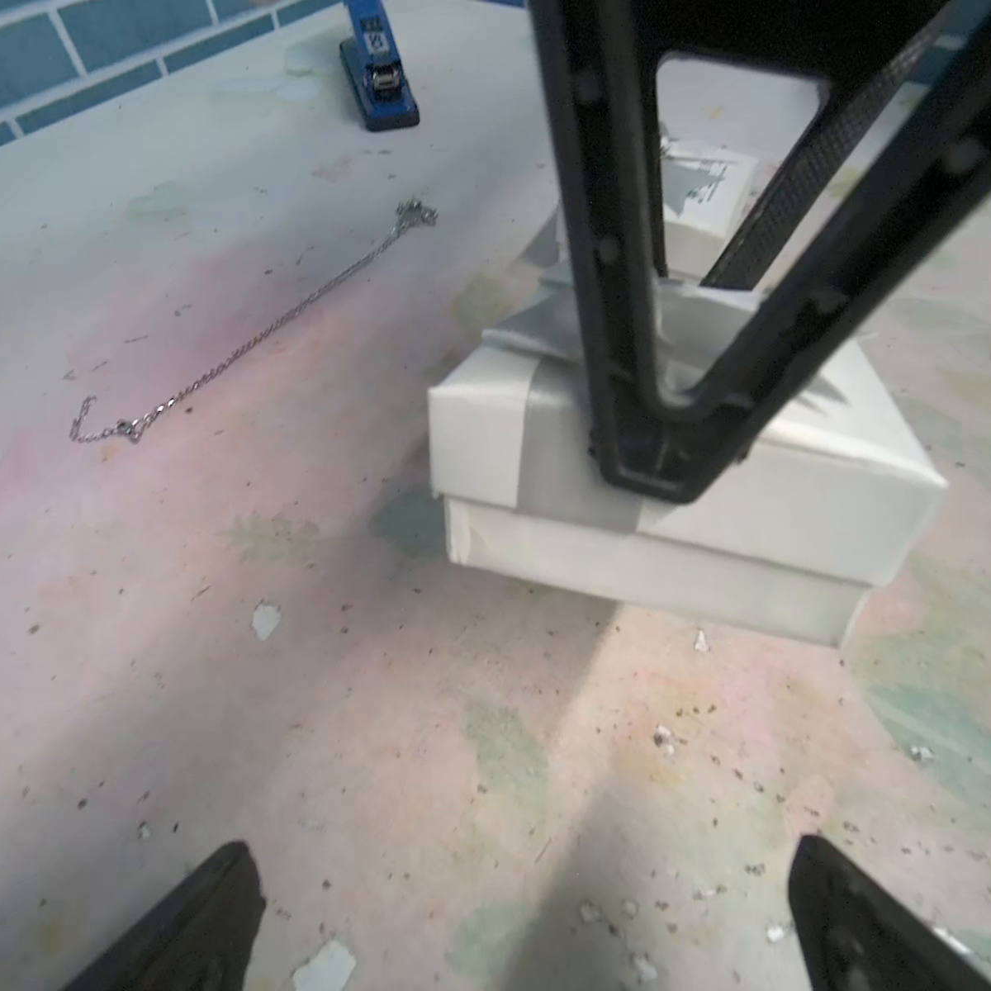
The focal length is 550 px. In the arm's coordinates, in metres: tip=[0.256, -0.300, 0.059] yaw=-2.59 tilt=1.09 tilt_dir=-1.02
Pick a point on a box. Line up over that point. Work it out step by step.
Box: pixel (776, 505)
Going straight down, the gripper lands at: (524, 879)
Offset right in the picture ≈ 0.041 m
Offset up in the picture ≈ 0.040 m
Picture right, in the arm's axes = (cos(yaw), sin(yaw)) = (cos(-2.59), sin(-2.59)) = (-0.852, -0.524)
Picture up, in the arm's axes = (-sin(yaw), cos(yaw)) = (0.524, -0.852)
Move = offset right · picture right + offset up · picture up = 0.041 · (-0.852, -0.524) + 0.040 · (0.524, -0.852) = (-0.014, -0.056) m
New position = tip + move = (0.256, -0.300) + (-0.014, -0.056) = (0.242, -0.356) m
Length of the move = √((-0.014)² + (-0.056)²) = 0.058 m
Lined up already (within 0.02 m)? 0.058 ≥ 0.02, so no
